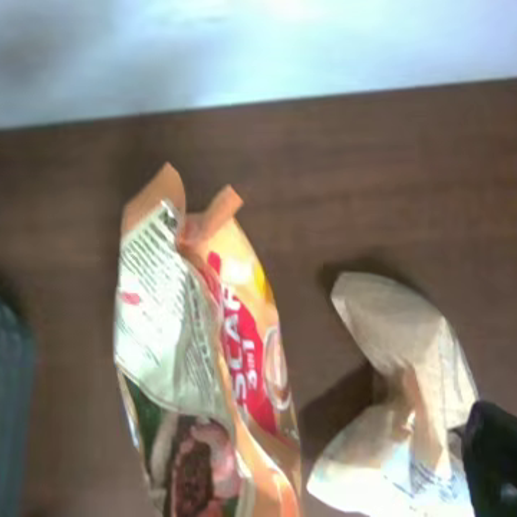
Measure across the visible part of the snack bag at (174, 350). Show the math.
True span ≈ 11.6 cm
Edges: (115, 361), (279, 331)
Span in pixels = √((279 - 115)² + (361 - 331)²) = 167 px
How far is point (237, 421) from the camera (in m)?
0.200
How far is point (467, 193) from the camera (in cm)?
40.1
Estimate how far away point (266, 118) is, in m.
0.447
